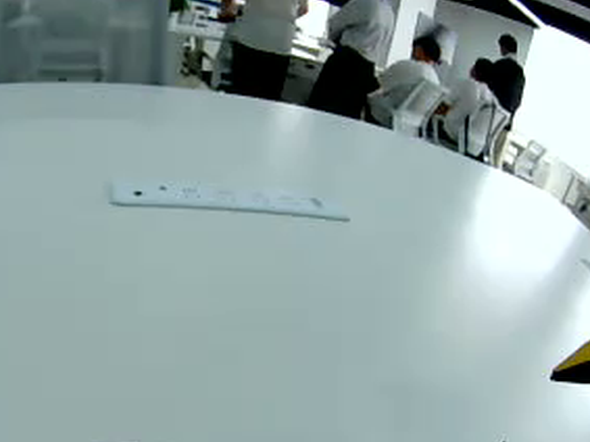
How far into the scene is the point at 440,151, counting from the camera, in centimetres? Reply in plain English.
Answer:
Along the camera's viewing axis, the point at 440,151 is 117.6 centimetres out.
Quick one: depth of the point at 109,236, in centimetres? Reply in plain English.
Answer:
From the viewpoint of this photo, the point at 109,236 is 36.1 centimetres away.
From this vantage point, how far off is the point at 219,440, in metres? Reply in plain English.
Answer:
The distance between the lens and the point at 219,440 is 0.224 metres.
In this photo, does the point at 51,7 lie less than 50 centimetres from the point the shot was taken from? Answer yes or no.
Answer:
no
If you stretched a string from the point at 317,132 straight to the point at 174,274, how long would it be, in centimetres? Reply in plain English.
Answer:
The real-world distance between the point at 317,132 and the point at 174,274 is approximately 59.7 centimetres.
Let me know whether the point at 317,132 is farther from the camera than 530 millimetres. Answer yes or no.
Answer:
yes
